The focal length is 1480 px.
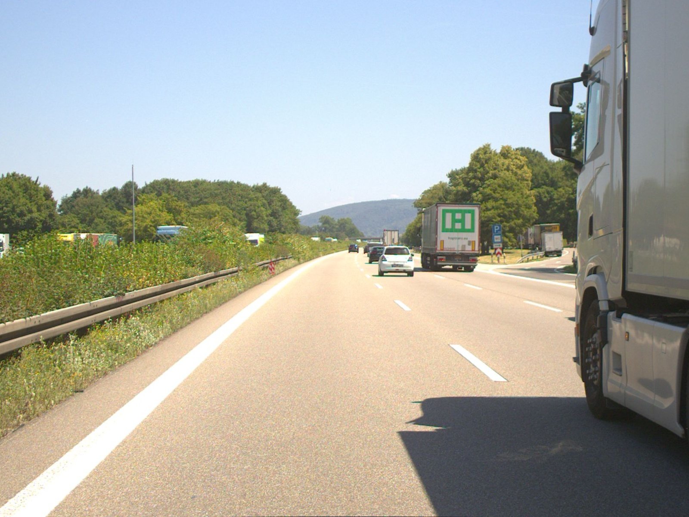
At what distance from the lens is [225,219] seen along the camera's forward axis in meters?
55.1

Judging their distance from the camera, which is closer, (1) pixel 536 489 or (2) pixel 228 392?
(1) pixel 536 489

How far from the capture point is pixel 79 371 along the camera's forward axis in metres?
15.6

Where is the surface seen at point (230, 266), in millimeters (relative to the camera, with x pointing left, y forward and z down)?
(3264, 42104, 212)

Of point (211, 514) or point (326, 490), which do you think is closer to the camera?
point (211, 514)

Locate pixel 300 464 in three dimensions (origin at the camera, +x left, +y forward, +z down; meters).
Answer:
(0.30, 10.21, 1.41)

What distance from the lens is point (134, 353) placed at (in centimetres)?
1903

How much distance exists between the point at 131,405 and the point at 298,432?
243 cm

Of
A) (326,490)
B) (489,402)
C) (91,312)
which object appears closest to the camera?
(326,490)

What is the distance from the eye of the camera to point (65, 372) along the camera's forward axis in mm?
15503

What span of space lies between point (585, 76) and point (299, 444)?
12.9 ft

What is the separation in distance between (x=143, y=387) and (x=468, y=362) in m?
5.09

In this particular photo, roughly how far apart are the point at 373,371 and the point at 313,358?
2.07 metres

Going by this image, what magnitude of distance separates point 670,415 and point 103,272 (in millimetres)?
13650

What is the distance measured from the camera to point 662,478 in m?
9.75

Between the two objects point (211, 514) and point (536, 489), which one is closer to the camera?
point (211, 514)

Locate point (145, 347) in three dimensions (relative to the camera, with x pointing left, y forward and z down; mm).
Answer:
(2719, 20121, 1206)

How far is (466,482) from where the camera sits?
31.1 feet

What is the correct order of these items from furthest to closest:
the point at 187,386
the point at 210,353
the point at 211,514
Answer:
the point at 210,353 → the point at 187,386 → the point at 211,514

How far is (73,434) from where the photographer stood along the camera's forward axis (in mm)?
11673

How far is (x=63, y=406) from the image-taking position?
13.6m

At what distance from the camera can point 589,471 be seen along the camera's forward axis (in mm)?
10088

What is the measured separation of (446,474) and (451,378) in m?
6.80
